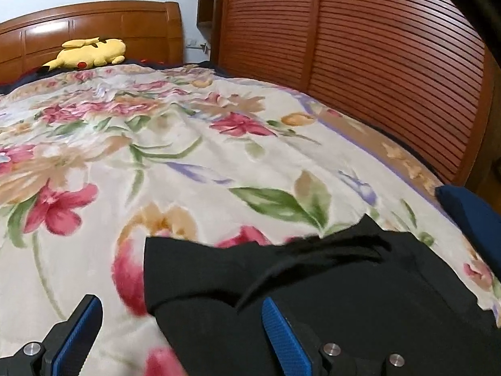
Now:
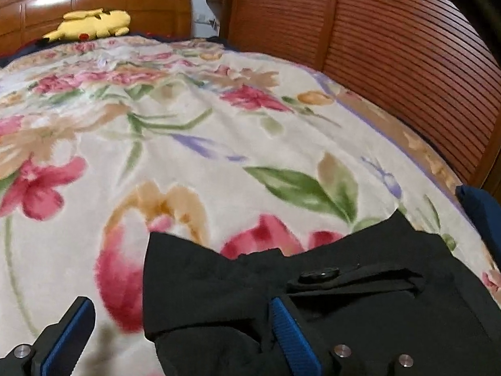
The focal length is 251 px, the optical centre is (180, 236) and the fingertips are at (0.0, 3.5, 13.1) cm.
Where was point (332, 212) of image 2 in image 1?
[305, 221]
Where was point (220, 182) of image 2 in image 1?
[209, 201]
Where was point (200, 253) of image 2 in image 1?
[189, 246]
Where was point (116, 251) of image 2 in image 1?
[127, 257]
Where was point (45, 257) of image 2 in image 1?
[70, 263]
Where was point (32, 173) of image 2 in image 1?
[51, 197]
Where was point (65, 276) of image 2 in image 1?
[87, 276]
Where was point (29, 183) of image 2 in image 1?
[49, 205]
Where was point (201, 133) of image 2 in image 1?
[193, 161]
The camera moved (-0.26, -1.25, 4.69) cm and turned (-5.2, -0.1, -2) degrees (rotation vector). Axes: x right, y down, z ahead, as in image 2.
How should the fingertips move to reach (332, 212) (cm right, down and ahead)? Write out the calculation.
Same point in image 1: (305, 221)
Lens distortion: too large to triangulate
Depth by eye ≈ 19.9 cm
Right of the camera ≈ 13.9 cm
Down from the camera ≈ -2.2 cm
Offset = (right, down, depth) − fingertips = (13.9, -2.2, 19.9) − (0.0, 3.5, 13.1) = (13.9, -5.7, 6.8) cm
Between the fingers? no
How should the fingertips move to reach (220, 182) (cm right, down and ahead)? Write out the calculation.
Same point in image 1: (209, 201)
Lens distortion: small
Without the rotation = (209, 201) rotated by (5.2, 0.1, 2) degrees = (212, 178)
Shift in x = 212 − 220 = -8 px, too small to triangulate
Depth by eye ≈ 21.3 cm
Right of the camera ≈ 3.5 cm
Down from the camera ≈ -4.7 cm
Offset = (right, down, depth) − fingertips = (3.5, -4.7, 21.3) − (0.0, 3.5, 13.1) = (3.5, -8.2, 8.2) cm
Between the fingers? no
